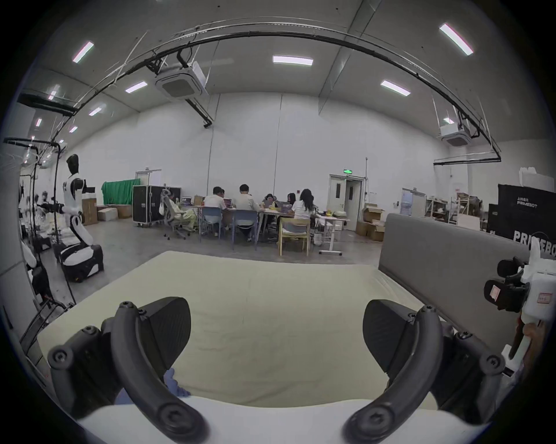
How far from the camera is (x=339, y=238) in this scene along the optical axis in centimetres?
498.4

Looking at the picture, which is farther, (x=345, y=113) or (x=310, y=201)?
(x=345, y=113)

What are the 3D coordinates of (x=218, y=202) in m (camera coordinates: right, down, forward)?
(-1.260, -0.433, 3.326)

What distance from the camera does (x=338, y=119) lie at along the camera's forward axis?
5591mm

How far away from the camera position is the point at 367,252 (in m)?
3.62

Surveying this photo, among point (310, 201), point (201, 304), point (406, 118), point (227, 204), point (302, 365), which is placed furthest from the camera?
point (406, 118)

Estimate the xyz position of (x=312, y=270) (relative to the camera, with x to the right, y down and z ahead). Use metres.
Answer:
(0.270, 0.381, 1.258)

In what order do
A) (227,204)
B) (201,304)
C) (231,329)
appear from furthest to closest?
(227,204), (201,304), (231,329)

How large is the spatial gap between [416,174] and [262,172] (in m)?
7.40

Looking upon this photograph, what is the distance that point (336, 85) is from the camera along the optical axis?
4426 mm

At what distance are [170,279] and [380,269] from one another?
65.61 inches

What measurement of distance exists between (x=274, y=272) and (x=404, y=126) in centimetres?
914.6

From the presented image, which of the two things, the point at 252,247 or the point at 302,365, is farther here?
the point at 252,247

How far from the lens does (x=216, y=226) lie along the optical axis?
4.03 metres

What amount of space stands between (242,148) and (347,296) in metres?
6.13

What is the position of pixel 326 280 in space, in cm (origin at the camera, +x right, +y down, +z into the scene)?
(33.9, 41.1, 109.0)

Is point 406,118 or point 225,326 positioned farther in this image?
point 406,118

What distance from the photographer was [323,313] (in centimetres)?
73.1

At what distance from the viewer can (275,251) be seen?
3.27 meters

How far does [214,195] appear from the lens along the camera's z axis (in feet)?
11.02

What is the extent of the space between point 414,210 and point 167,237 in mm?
9991

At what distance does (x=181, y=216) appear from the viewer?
3448mm

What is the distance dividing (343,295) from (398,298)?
1.259 ft
